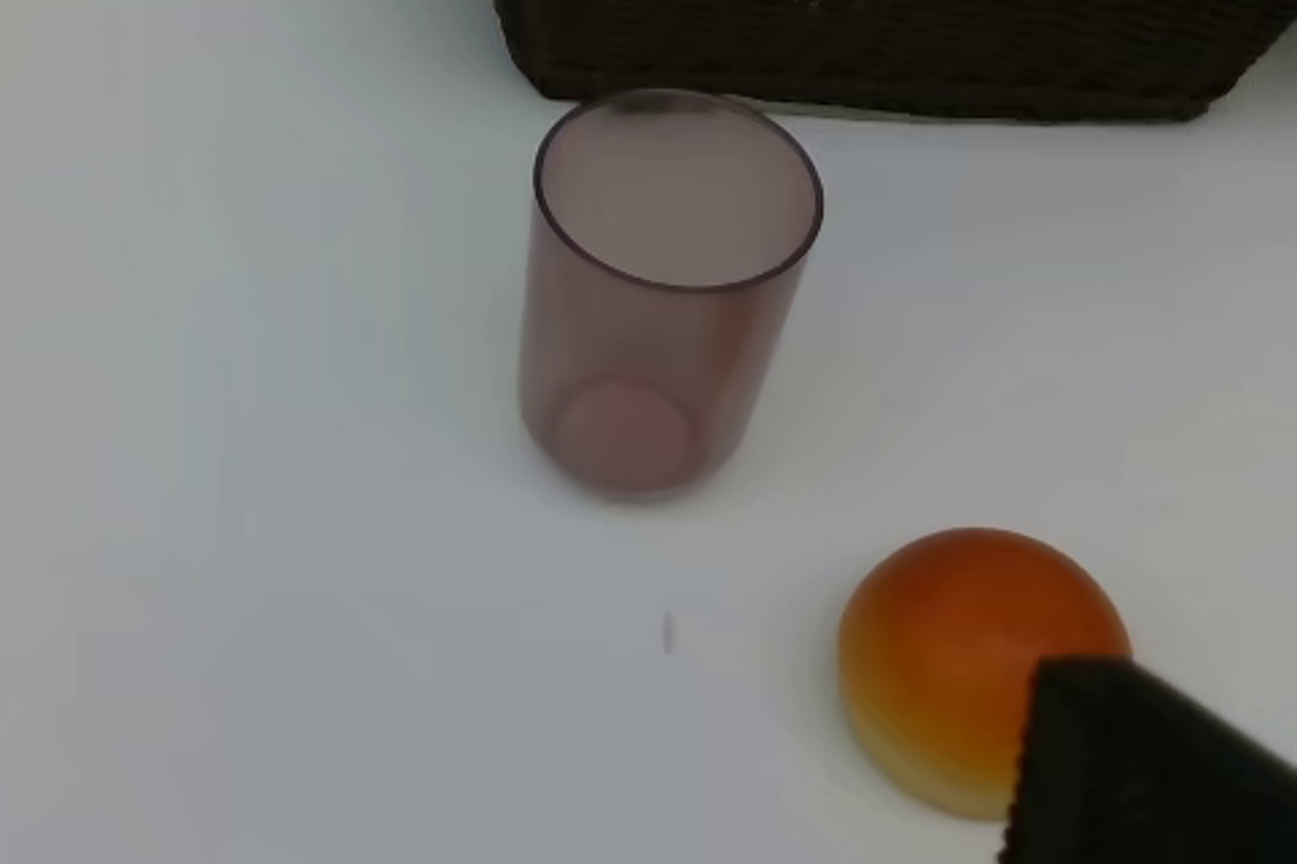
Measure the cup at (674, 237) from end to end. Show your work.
Actual span ≈ 10.9 cm
Edge pixels: (656, 493), (685, 93)
Span in pixels = √((685 − 656)² + (493 − 93)²) = 401 px
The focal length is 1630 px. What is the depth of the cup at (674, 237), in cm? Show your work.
Distance from the camera = focal length × actual span ÷ span in pixels = 1630 × 10.9 ÷ 401 = 44.3 cm
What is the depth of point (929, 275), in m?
0.520
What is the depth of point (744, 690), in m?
0.422
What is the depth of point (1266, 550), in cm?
45.8
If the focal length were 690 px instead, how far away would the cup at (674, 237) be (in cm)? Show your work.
Distance from the camera = focal length × actual span ÷ span in pixels = 690 × 10.9 ÷ 401 = 18.8 cm
